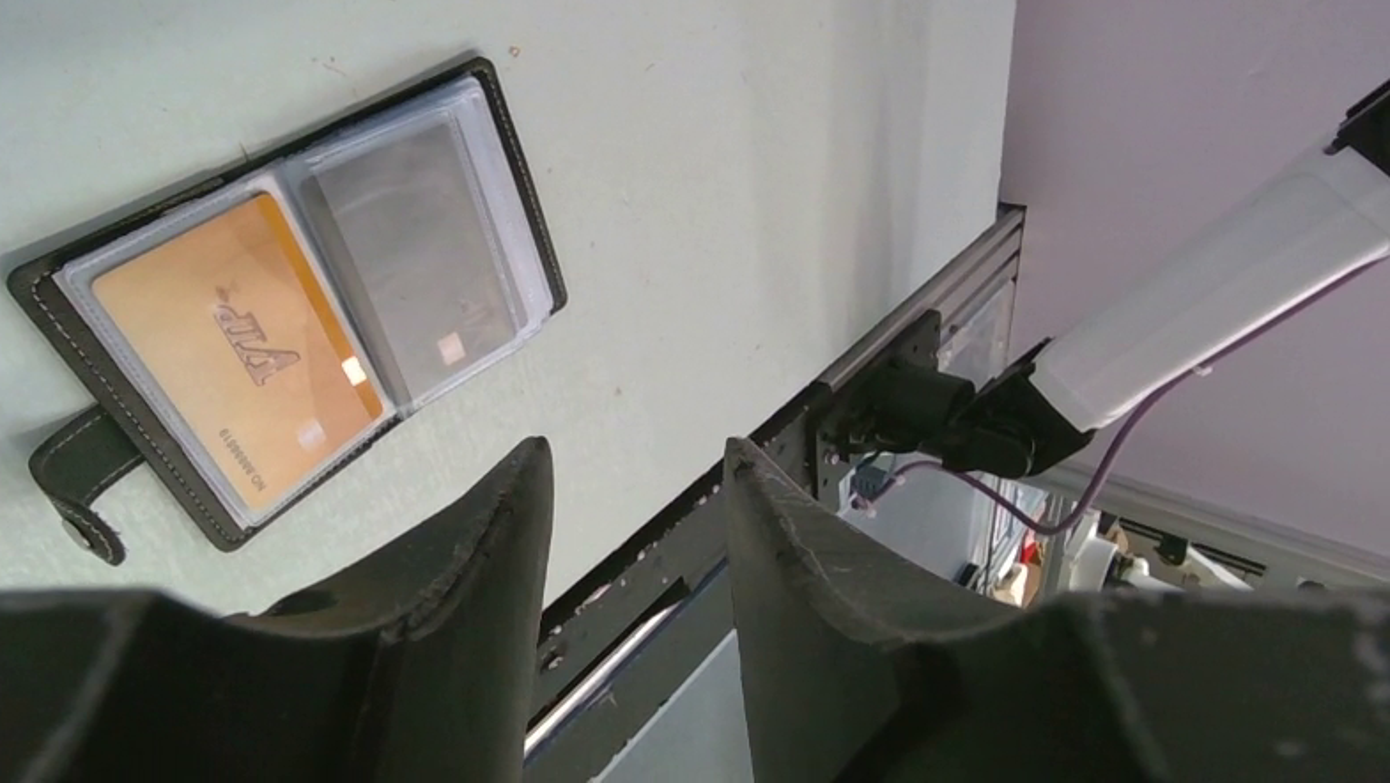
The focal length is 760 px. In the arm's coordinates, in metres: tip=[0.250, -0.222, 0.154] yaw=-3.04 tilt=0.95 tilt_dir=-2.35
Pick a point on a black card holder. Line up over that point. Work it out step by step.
Black card holder: pixel (115, 436)
Spot straight below the gripper: (309, 318)
Offset right in the picture ≈ -0.057 m
Offset up in the picture ≈ -0.023 m
Picture right, in the arm's axes = (cos(yaw), sin(yaw)) = (cos(-3.04), sin(-3.04)) = (-0.995, -0.101)
Picture up, in the arm's axes = (-sin(yaw), cos(yaw)) = (0.101, -0.995)
Move = offset right × picture right + offset up × picture up = -0.057 × (-0.995, -0.101) + (-0.023) × (0.101, -0.995) = (0.054, 0.029) m
New position = tip + move = (0.250, -0.222) + (0.054, 0.029) = (0.304, -0.193) m
Length of the move = √(0.054² + 0.029²) = 0.061 m
Lined up to begin with (within 0.02 m)? 0.061 ≥ 0.02, so no
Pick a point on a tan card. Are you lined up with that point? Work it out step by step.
Tan card: pixel (215, 303)
Spot straight below the gripper: (309, 318)
Offset right in the picture ≈ -0.027 m
Offset up in the picture ≈ 0.011 m
Picture right, in the arm's axes = (cos(yaw), sin(yaw)) = (cos(-3.04), sin(-3.04)) = (-0.995, -0.101)
Picture up, in the arm's axes = (-sin(yaw), cos(yaw)) = (0.101, -0.995)
Move = offset right × picture right + offset up × picture up = -0.027 × (-0.995, -0.101) + 0.011 × (0.101, -0.995) = (0.028, -0.008) m
New position = tip + move = (0.250, -0.222) + (0.028, -0.008) = (0.278, -0.230) m
Length of the move = √(0.028² + (-0.008)²) = 0.029 m
Lined up (within 0.02 m)? 0.029 ≥ 0.02, so no
